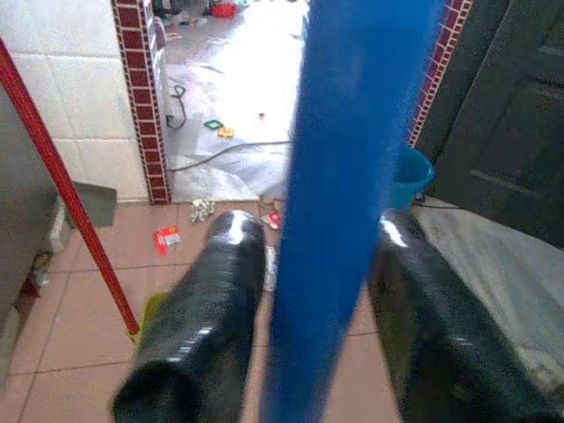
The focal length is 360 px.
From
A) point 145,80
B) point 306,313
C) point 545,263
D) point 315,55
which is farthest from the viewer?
point 545,263

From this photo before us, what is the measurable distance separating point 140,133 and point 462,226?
1.15 m

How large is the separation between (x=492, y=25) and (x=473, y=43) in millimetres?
61

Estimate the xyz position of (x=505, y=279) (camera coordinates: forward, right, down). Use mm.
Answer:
(1142, 711, 217)

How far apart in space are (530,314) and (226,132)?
131.9cm

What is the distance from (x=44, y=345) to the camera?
850 millimetres

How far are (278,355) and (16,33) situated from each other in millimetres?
1117

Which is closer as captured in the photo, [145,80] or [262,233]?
[262,233]

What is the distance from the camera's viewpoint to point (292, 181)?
7.0 centimetres

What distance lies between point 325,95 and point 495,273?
1.31 meters

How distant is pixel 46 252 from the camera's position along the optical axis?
3.344ft

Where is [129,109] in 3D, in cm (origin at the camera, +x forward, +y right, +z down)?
(102.3, -44.6, -29.5)

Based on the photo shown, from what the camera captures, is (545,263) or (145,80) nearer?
(145,80)

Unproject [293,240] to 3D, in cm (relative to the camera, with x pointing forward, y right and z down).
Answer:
(7.3, 0.2, 0.6)

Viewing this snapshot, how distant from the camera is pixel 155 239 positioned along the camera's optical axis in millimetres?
1111

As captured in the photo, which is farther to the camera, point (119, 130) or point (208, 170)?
point (208, 170)

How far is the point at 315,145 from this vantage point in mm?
64

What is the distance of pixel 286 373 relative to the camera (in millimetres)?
93

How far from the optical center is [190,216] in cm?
119.0

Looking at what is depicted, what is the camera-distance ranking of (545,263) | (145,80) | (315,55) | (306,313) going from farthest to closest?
(545,263)
(145,80)
(306,313)
(315,55)

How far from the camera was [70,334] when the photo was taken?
0.88 m

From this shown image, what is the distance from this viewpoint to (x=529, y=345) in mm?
972

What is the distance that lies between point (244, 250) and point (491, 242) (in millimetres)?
1404
